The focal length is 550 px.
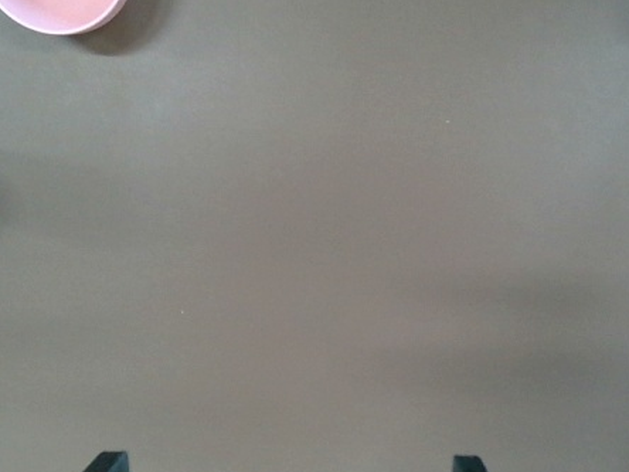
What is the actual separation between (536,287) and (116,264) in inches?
17.34

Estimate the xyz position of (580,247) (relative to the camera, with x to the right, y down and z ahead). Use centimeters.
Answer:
(27.4, 1.2, 55.5)

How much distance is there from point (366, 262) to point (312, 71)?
197mm

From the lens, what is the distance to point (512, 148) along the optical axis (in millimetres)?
543

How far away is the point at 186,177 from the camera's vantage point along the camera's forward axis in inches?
22.13

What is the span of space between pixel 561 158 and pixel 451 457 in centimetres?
34.5

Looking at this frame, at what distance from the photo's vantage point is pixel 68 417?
0.613m

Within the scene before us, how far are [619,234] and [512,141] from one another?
0.492 feet

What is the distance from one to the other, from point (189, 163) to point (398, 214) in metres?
0.217

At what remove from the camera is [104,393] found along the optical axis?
60.7 centimetres

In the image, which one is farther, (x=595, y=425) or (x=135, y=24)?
(x=595, y=425)

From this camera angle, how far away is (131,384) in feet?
1.978

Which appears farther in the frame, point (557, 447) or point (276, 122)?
point (557, 447)

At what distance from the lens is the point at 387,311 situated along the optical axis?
576 mm

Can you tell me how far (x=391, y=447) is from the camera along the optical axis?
1.975ft

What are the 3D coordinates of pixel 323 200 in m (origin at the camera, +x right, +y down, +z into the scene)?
(0.010, -0.035, 0.559)

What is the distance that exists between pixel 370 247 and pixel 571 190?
0.211 m

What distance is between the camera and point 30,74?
55.2 centimetres

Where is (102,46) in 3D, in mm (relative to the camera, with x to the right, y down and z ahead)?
(-204, -183, 545)

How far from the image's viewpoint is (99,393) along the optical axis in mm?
607

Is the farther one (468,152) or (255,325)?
(255,325)
